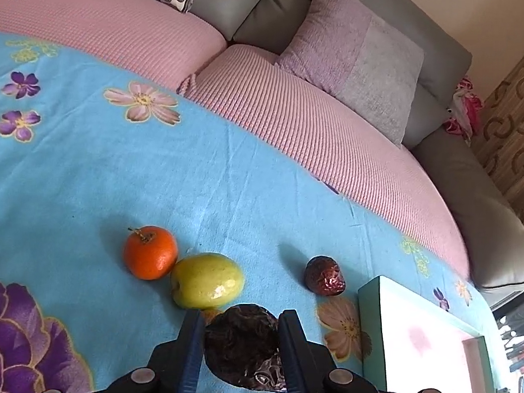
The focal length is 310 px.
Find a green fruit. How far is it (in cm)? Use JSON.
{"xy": [208, 280], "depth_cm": 19.0}
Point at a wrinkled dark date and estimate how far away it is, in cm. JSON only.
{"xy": [242, 355], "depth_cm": 11.3}
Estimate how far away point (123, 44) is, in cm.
38.6
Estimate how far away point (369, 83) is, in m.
0.66
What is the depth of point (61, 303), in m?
0.16
